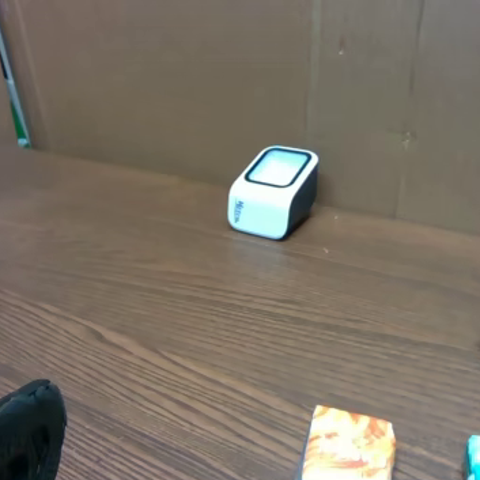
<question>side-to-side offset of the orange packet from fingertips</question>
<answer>3.4 centimetres to the right.</answer>
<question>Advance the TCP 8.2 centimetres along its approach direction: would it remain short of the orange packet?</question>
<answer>Yes.</answer>
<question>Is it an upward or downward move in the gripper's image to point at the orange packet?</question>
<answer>Down.</answer>
